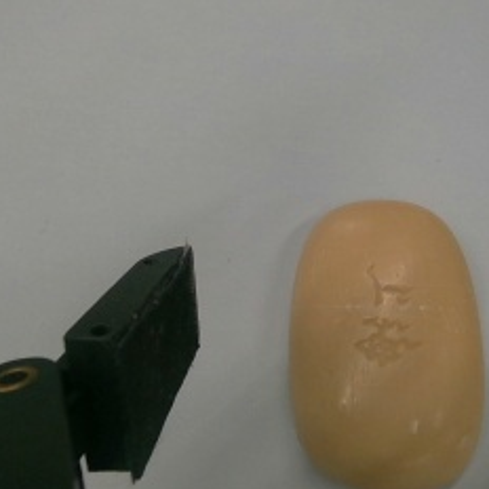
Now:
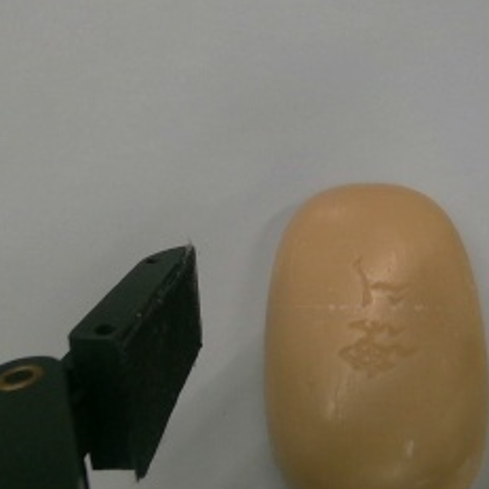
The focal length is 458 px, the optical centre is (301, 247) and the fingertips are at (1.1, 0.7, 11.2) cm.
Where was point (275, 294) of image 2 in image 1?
[298, 295]
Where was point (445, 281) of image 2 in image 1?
[447, 285]
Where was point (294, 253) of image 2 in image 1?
[314, 261]
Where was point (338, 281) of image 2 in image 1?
[353, 284]
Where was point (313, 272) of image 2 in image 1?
[331, 277]
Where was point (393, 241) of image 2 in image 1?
[401, 250]
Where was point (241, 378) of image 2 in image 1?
[267, 369]
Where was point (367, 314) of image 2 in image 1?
[379, 312]
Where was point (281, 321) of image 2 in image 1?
[304, 319]
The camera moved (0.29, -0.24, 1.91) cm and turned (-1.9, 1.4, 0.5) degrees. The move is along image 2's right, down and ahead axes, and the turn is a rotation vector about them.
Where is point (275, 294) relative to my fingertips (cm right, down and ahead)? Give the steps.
Same point in image 1: (298, 295)
Lens distortion: small
Without the rotation = (298, 295) rotated by (1.9, -1.4, -0.5) degrees = (287, 280)
Parallax in y = 280 − 294 = -14 px
Pixels from centre = 280 − 247 = 33 px
Depth = (focal length × move down − pixels from centre × move ahead) ÷ parallax = (458 × (-0.24) − 33 × 1.91) ÷ (-14) = (-109.92 − 63.03) ÷ (-14) = -172.95 ÷ (-14) = 12.4 cm
Right of the camera = (x − centre x) × depth ÷ focal length = (275 − 301) × 12.4 ÷ 458 = -0.7 cm
Down from the camera = (y − centre y) × depth ÷ focal length = (294 − 247) × 12.4 ÷ 458 = 1.3 cm
From the fingertips = (right, down, depth) − fingertips = (-0.7, 1.3, 12.4) − (1.1, 0.7, 11.2) = (-1.8, 0.6, 1.2) cm
Would closing now pinch that exact spot? maybe
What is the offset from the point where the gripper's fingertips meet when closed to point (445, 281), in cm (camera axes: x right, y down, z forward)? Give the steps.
Same point in image 1: (447, 285)
Lens distortion: small
Without the rotation = (447, 285) rotated by (1.9, -1.4, -0.5) degrees = (435, 268)
Parallax in y = 268 − 281 = -13 px
Pixels from centre = 268 − 247 = 21 px
Depth = (focal length × move down − pixels from centre × move ahead) ÷ parallax = (458 × (-0.24) − 21 × 1.91) ÷ (-13) = (-109.92 − 40.11) ÷ (-13) = -150.03 ÷ (-13) = 11.5 cm
Right of the camera = (x − centre x) × depth ÷ focal length = (445 − 301) × 11.5 ÷ 458 = 3.6 cm
Down from the camera = (y − centre y) × depth ÷ focal length = (281 − 247) × 11.5 ÷ 458 = 0.9 cm
From the fingertips = (right, down, depth) − fingertips = (3.6, 0.9, 11.5) − (1.1, 0.7, 11.2) = (2.5, 0.2, 0.3) cm
Would closing now pinch that exact spot? maybe
